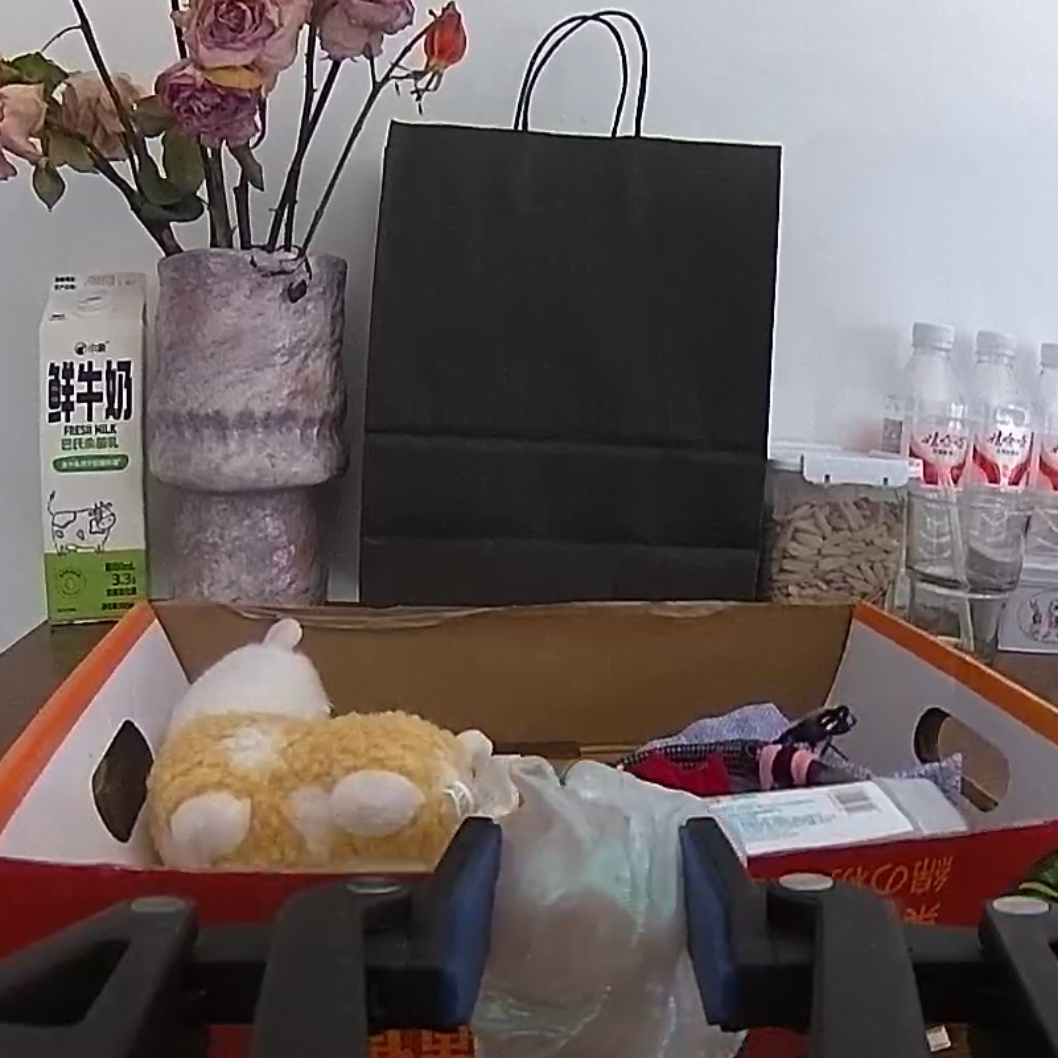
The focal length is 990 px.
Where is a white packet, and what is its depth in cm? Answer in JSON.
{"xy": [832, 812], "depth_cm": 24.2}
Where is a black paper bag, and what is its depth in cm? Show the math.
Pixel: (568, 377)
Edge pixels: (366, 362), (770, 379)
Apparent span = √((770 - 366)² + (379 - 362)²) = 404 px
Actual span ≈ 24.8 cm
Depth = focal length · actual span / apparent span = 990 · 24.8 / 404 = 60.8 cm
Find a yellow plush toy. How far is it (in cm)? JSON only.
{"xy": [297, 786], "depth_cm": 27.4}
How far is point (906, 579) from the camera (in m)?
0.649
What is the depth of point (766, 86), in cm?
66.2
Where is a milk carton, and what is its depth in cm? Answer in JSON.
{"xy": [95, 469], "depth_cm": 57.6}
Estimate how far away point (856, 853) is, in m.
0.219
